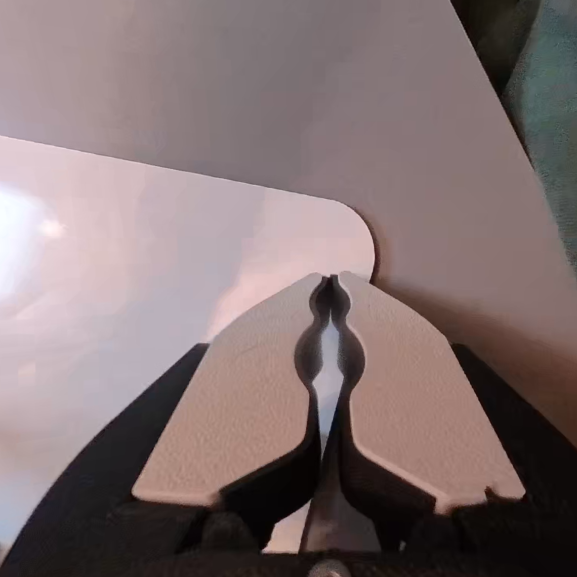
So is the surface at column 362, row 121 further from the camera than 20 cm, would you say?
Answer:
no
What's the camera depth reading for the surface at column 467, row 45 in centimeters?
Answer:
14.8 cm
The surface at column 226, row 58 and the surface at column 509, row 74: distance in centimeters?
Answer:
11.2 cm
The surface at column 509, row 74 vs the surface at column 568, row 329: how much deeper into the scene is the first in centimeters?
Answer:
2.3 cm
